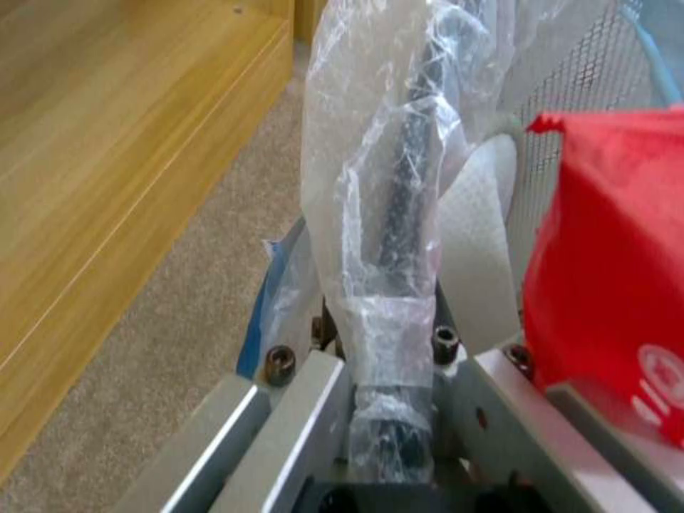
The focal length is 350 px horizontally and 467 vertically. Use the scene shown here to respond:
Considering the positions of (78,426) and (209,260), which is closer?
(78,426)

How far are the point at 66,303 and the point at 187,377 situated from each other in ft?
0.414

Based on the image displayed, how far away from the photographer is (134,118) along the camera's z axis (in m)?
0.420

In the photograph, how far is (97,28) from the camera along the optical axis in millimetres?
484

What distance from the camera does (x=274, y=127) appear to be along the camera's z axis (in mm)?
558

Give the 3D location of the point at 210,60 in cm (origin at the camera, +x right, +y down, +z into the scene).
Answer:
(-17.9, -20.9, 47.5)

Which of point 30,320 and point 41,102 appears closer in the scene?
point 30,320

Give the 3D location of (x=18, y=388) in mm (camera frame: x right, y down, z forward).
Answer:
(-291, 87, 309)

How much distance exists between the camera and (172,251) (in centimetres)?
44.0

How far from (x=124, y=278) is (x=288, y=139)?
28.2 centimetres

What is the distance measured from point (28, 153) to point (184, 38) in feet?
0.747

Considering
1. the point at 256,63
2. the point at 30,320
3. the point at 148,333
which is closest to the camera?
the point at 30,320

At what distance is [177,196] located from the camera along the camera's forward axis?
0.430 m

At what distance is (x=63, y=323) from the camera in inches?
13.12

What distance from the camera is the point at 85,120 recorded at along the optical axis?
1.323 ft

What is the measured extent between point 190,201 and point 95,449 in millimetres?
236

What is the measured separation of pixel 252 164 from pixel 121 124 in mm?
172

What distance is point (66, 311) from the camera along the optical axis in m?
0.334

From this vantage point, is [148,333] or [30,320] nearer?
[30,320]

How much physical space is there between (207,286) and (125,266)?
90mm

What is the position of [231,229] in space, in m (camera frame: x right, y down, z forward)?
(-0.147, -0.033, 0.468)

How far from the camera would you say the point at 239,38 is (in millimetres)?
498

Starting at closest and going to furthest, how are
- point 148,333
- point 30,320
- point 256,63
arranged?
point 30,320, point 148,333, point 256,63
